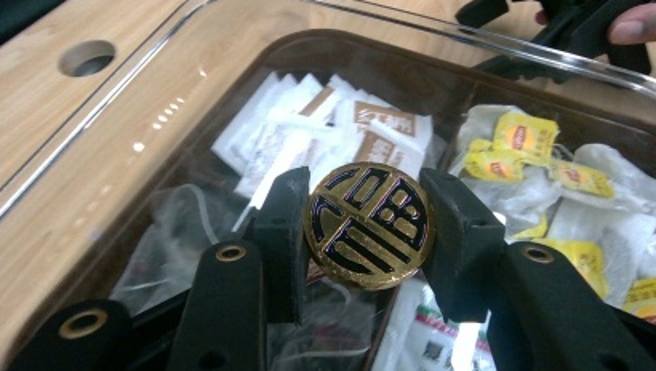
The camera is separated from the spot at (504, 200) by 16.1 cm.
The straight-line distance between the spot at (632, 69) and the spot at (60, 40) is 49.4 cm.
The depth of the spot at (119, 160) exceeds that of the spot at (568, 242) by 8.3 cm.
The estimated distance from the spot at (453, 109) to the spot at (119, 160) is 24.0 cm.
